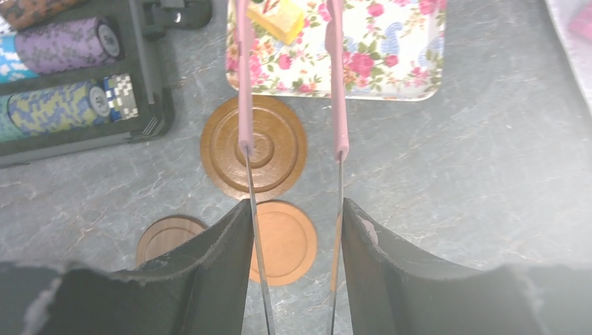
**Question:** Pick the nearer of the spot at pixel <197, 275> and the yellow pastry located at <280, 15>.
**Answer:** spot at pixel <197, 275>

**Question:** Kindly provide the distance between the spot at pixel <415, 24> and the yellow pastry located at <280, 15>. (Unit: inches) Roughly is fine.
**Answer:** 5

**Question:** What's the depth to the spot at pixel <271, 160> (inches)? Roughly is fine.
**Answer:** 12

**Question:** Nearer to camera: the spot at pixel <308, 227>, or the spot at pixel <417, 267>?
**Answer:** spot at pixel <417, 267>

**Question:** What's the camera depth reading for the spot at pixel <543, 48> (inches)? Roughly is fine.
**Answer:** 12

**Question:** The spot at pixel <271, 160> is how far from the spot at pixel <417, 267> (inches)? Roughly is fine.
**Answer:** 10

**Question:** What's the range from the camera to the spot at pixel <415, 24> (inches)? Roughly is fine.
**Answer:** 12

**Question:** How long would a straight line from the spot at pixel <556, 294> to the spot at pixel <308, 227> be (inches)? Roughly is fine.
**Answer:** 11

